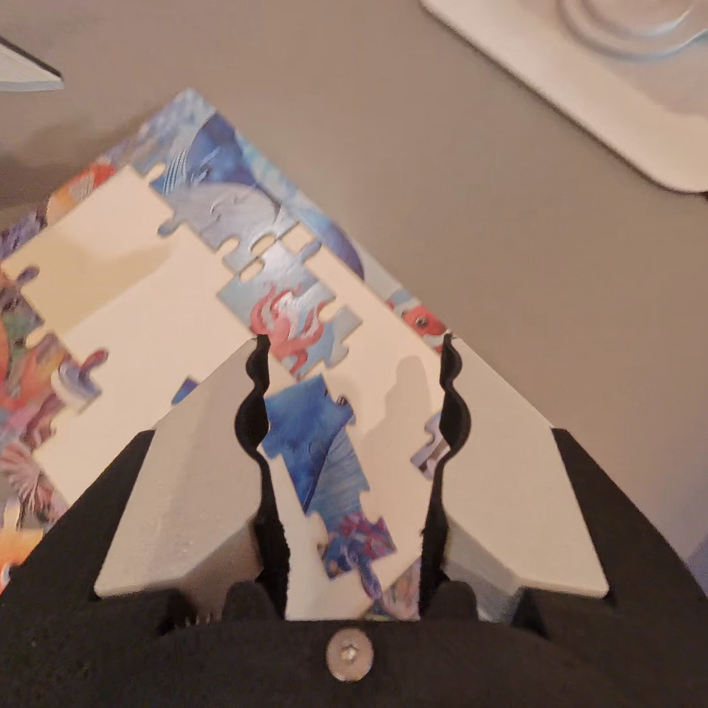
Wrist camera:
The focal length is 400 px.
How far back from the lens is the cream tray at (146,308)?
(A) 59 millimeters (B) 222 millimeters (C) 115 millimeters (D) 30 millimeters
=> (B)
Depth to point (455,348), please.
(A) 231 millimeters (B) 438 millimeters (C) 122 millimeters (D) 65 millimeters
=> (C)
Of point (300,569) and point (359,656), which is a longer way from the camera?
(A) point (359,656) (B) point (300,569)
=> (B)
Give me the depth of point (614,261).
(A) 216 millimeters (B) 69 millimeters (C) 39 millimeters (D) 122 millimeters
=> (A)
Between point (359,656) and the cream tray at (146,308), what's the distance?
(A) 217 millimeters (B) 387 millimeters
=> (A)
